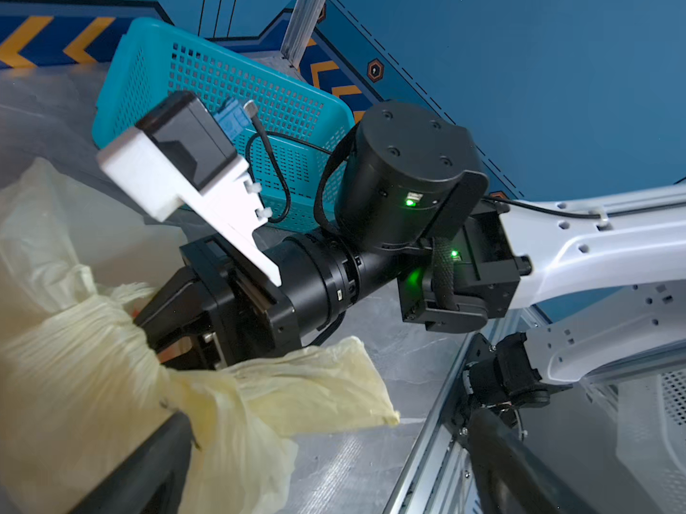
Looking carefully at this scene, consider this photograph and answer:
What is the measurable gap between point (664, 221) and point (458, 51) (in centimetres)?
54.9

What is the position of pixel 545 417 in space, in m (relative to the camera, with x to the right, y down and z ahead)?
(0.374, 0.277, 0.616)

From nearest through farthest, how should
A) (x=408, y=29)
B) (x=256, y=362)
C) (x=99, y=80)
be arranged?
(x=256, y=362), (x=99, y=80), (x=408, y=29)

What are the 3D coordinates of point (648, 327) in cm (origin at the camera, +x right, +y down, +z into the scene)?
(30.3, 6.5, 33.1)

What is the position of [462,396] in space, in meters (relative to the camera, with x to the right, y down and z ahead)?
(0.194, 0.213, 0.539)

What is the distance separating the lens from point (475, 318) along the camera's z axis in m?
0.226

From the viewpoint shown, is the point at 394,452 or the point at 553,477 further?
the point at 394,452

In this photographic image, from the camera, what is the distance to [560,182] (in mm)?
644

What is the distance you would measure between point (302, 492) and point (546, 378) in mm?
327

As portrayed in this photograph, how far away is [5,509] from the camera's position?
24.6 centimetres

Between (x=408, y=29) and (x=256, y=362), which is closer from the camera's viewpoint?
(x=256, y=362)

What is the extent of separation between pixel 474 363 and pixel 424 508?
22.7cm

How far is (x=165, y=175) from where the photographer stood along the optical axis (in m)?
0.128

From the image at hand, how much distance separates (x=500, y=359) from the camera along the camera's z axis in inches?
19.31

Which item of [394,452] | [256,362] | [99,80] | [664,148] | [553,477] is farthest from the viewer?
[664,148]

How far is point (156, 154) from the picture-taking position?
125mm

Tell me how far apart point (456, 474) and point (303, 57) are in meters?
0.889

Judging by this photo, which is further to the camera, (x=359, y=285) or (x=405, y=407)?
(x=405, y=407)

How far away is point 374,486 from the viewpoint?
39.8cm

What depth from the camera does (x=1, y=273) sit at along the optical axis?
0.127m

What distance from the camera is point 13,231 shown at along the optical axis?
0.131 metres

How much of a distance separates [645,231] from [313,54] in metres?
0.797

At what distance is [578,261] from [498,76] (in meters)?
0.537
